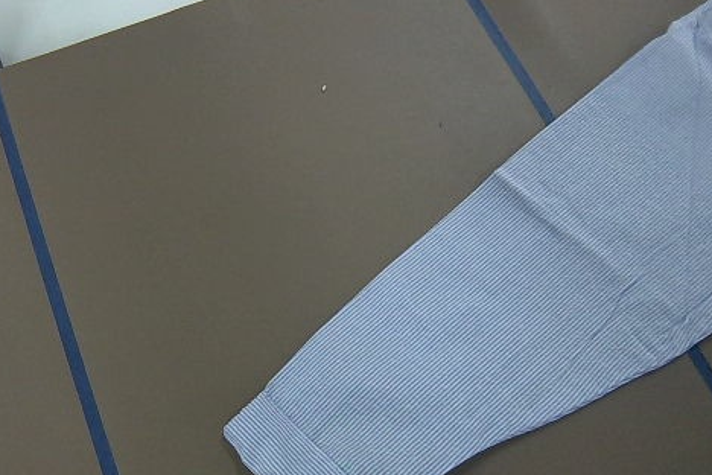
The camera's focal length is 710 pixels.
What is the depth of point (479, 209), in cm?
53.0
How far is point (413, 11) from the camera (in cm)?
59.5
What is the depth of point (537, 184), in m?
0.534
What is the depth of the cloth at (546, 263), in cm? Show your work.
True span ≈ 17.3 cm
Edges: (481, 185), (637, 374)
Apparent span = √((637 − 481)² + (374 − 185)²) = 245 px
Depth = focal length × true span / apparent span = 710 × 17.3 / 245 = 50.1 cm
